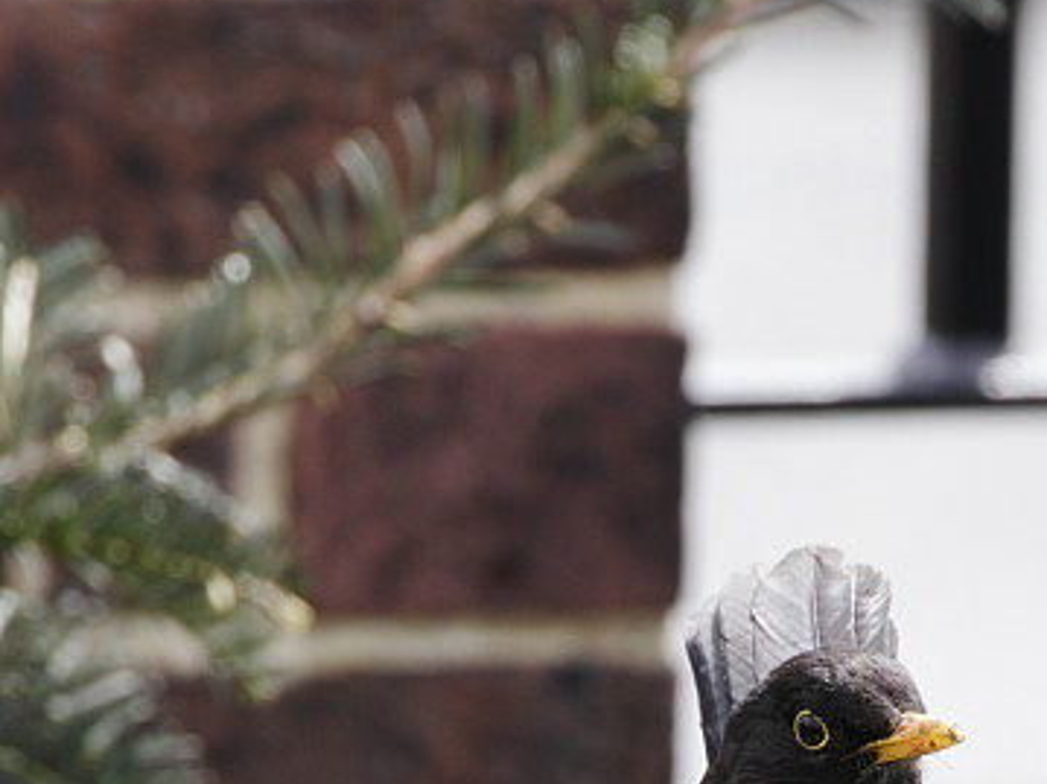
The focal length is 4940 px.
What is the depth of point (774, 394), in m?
2.235
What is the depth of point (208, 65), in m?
1.935
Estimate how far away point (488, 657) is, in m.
1.987
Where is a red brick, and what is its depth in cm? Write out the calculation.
Location: (497, 479)
Endpoints: (293, 523), (680, 438)
Span in the image = √((680 - 293)² + (523 - 438)²) = 396 px
Actual span ≈ 16.0 cm
Distance from the camera = focal length · actual span / span in the image = 4940 · 16.0 / 396 = 199.6 cm
